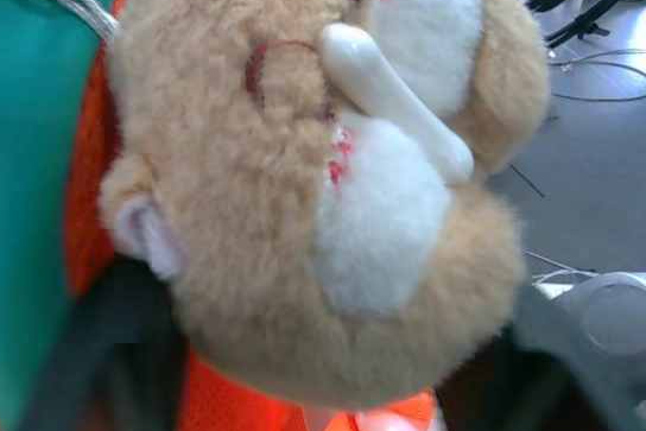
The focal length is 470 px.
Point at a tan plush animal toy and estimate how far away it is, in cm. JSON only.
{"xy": [327, 159], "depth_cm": 6.3}
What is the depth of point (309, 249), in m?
0.061
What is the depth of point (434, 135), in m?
0.070
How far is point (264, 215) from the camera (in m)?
0.061
